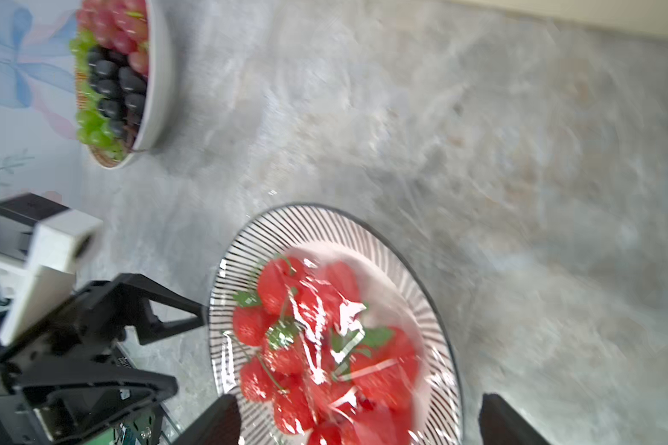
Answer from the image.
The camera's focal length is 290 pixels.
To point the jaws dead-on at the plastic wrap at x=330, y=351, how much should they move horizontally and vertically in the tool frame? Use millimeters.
Go 22 mm to the left and 42 mm down.
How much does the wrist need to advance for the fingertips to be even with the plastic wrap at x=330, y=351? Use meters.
0.065 m along the approach axis.
